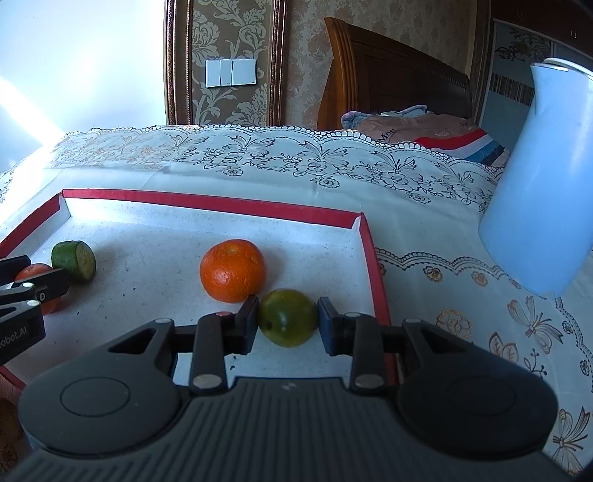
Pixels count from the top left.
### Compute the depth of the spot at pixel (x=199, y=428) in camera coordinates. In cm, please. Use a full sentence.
The spot at pixel (x=199, y=428) lies at roughly 4.1 centimeters from the camera.

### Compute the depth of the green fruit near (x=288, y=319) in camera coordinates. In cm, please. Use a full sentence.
The green fruit near (x=288, y=319) lies at roughly 12.7 centimeters from the camera.

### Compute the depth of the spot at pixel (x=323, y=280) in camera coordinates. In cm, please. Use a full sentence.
The spot at pixel (x=323, y=280) lies at roughly 20.4 centimeters from the camera.

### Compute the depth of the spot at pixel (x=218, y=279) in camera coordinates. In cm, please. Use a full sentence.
The spot at pixel (x=218, y=279) lies at roughly 16.7 centimeters from the camera.

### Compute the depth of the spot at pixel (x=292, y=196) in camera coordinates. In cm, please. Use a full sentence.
The spot at pixel (x=292, y=196) lies at roughly 30.6 centimeters from the camera.

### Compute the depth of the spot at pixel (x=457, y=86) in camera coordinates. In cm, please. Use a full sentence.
The spot at pixel (x=457, y=86) lies at roughly 168.4 centimeters from the camera.

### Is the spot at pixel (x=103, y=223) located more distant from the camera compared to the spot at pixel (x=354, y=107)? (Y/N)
N

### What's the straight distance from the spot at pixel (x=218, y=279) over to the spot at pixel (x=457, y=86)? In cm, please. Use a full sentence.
Measured in 3D, the distance from the spot at pixel (x=218, y=279) to the spot at pixel (x=457, y=86) is 240.0 centimeters.

